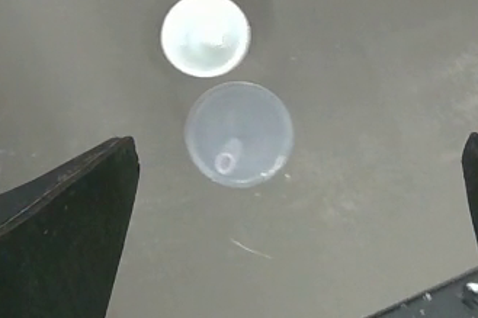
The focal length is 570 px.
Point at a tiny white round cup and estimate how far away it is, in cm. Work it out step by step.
Position in the image: (207, 29)
Edge pixels: (161, 35), (249, 35)
Span in the image = 249 − 161 = 88 px
Actual span ≈ 4.7 cm
Distance = focal length × actual span / span in the image = 570 × 4.7 / 88 = 30.4 cm
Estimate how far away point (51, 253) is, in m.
0.100
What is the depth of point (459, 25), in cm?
34.9
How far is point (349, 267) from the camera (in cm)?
35.2
